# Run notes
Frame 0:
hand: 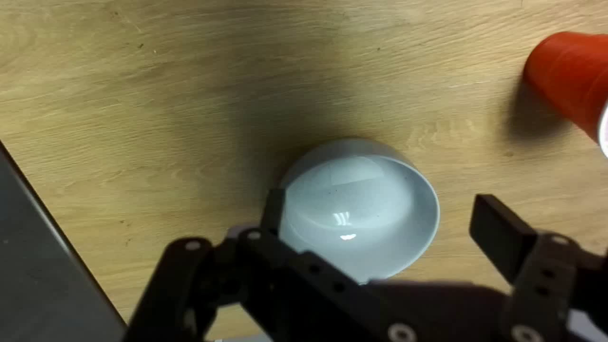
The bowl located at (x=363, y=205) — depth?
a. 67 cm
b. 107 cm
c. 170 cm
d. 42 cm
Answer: d
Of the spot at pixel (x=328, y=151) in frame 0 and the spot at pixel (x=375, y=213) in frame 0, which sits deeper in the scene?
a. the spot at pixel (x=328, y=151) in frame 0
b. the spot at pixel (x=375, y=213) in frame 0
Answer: b
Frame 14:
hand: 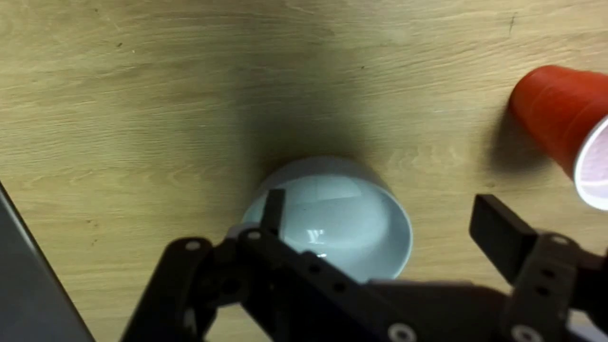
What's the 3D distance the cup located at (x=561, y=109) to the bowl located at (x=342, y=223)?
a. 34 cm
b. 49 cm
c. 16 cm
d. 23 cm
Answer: d
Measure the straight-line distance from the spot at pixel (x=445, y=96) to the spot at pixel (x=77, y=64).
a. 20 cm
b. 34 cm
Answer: b
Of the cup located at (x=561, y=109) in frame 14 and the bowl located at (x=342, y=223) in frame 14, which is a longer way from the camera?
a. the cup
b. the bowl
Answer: b
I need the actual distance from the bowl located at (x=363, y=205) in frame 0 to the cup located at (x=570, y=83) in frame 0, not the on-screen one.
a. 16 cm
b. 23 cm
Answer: b
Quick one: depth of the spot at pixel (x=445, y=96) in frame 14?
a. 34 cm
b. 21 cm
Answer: a
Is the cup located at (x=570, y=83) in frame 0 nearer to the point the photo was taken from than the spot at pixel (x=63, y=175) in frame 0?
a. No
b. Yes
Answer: b
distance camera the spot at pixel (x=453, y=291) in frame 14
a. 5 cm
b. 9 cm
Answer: b
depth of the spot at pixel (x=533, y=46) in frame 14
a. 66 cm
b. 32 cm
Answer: b
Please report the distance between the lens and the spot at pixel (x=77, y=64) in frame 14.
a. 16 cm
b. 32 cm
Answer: b
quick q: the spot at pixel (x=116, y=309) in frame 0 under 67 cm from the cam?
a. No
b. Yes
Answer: b
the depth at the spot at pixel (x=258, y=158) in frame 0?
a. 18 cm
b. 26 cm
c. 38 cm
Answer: c
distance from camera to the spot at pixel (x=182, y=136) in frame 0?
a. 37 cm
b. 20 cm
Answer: a
